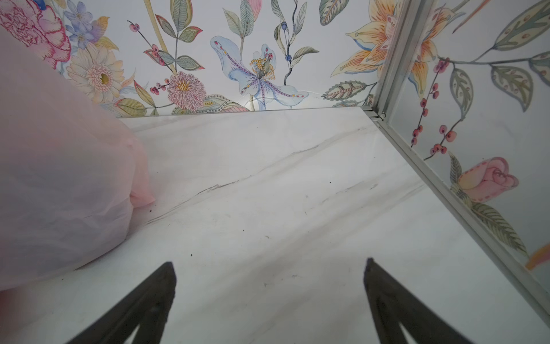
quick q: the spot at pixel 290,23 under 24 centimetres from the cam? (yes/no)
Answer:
no
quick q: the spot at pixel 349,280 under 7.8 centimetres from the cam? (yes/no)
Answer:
no
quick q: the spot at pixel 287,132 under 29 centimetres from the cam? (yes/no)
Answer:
no
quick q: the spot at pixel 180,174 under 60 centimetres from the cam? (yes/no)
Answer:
yes
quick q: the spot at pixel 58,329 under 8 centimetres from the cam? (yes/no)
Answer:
no
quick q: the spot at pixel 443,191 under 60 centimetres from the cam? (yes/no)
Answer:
yes
